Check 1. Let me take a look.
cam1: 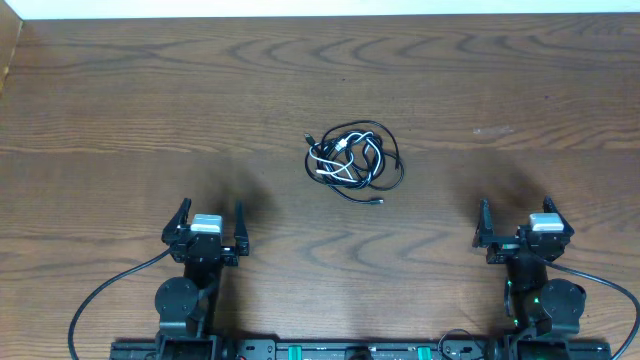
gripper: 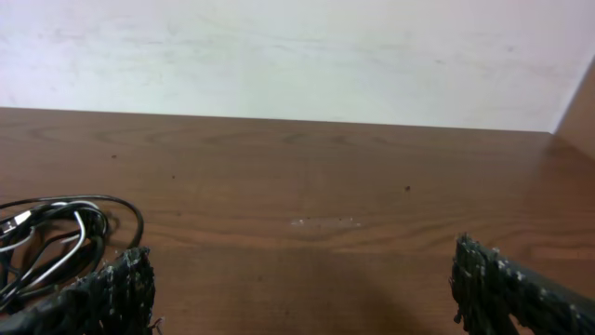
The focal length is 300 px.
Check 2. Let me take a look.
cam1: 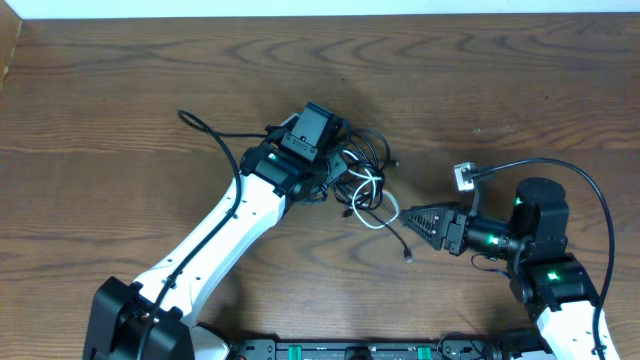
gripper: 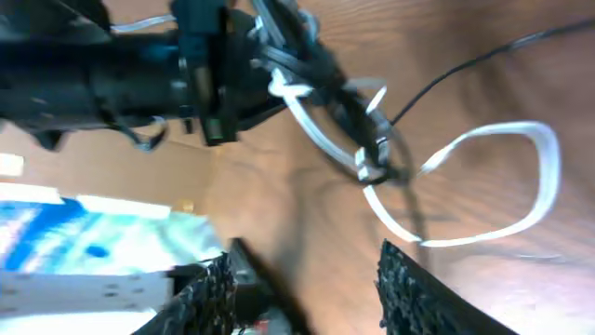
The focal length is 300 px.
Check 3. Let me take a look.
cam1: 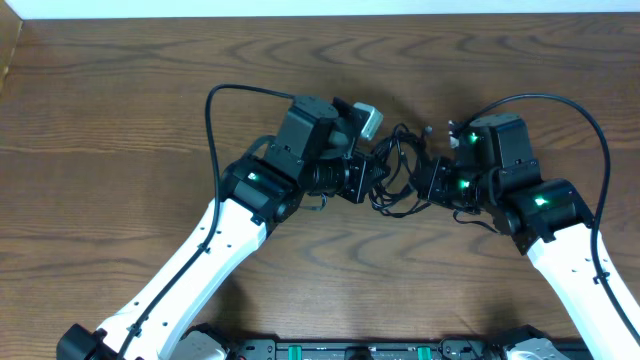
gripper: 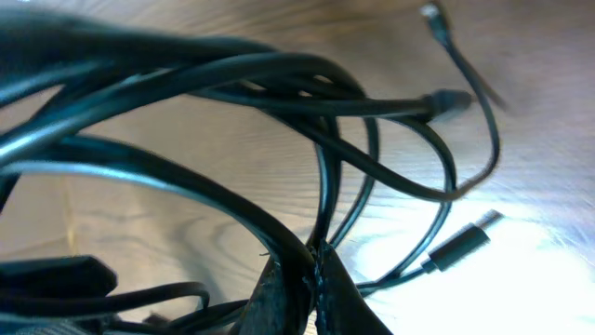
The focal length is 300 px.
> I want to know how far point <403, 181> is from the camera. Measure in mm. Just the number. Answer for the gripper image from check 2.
309
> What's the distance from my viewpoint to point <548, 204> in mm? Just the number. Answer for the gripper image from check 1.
403
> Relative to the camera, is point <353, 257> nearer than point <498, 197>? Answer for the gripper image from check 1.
Yes.
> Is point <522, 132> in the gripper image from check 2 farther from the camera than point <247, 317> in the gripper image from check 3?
Yes.
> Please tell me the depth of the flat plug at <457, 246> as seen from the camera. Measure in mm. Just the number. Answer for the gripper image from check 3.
242
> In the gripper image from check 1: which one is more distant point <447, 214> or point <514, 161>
point <514, 161>
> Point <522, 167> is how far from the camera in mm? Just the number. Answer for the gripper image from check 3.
213
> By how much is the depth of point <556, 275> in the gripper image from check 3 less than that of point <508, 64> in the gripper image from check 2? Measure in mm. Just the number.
33
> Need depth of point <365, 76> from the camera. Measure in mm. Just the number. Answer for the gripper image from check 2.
398
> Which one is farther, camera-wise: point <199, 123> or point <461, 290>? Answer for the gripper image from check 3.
point <199, 123>
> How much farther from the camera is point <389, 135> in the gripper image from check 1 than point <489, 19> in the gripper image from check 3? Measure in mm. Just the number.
351
